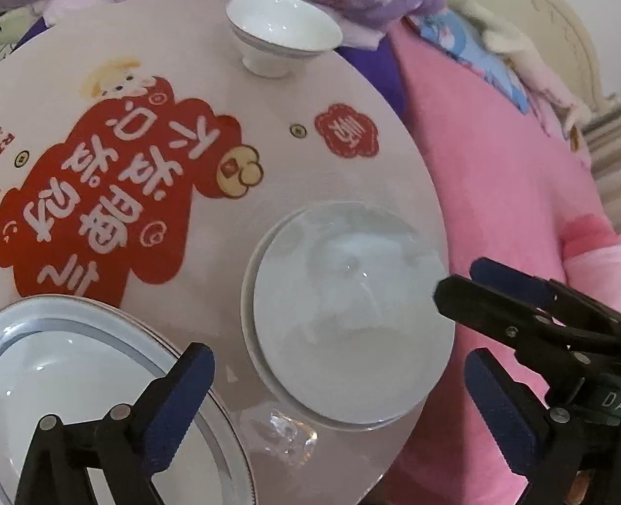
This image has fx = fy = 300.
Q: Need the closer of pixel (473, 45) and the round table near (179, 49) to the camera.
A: the round table near (179, 49)
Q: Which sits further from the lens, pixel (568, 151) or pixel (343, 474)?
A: pixel (568, 151)
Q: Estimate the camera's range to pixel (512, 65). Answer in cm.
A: about 88.6 cm
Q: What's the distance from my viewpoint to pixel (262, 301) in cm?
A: about 13.8 cm
